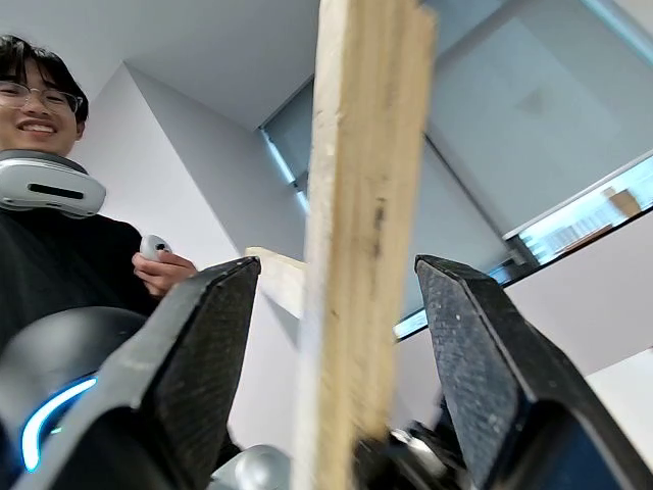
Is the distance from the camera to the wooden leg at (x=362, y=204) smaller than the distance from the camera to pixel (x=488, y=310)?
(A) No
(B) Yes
(A)
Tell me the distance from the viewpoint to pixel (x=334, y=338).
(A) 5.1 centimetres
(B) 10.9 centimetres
(B)
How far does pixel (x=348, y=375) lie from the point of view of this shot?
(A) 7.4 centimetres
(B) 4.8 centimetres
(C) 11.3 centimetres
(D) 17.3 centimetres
(C)
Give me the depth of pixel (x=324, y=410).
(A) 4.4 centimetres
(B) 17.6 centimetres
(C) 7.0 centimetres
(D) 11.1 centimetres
(D)
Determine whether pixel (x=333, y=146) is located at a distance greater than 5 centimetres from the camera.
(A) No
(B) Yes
(B)
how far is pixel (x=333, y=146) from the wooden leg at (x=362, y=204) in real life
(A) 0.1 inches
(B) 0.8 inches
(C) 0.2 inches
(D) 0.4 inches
(B)
